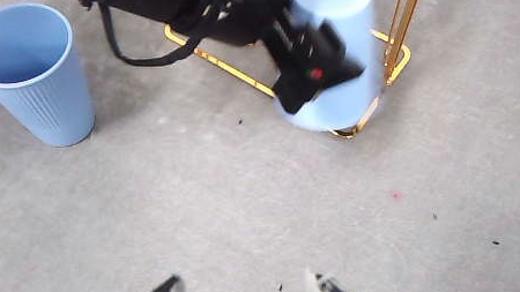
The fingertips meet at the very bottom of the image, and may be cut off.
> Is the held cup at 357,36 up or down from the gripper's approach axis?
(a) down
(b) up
(b) up
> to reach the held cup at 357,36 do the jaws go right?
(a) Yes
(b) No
(a) Yes
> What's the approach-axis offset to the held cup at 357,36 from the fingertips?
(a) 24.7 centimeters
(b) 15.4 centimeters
(a) 24.7 centimeters
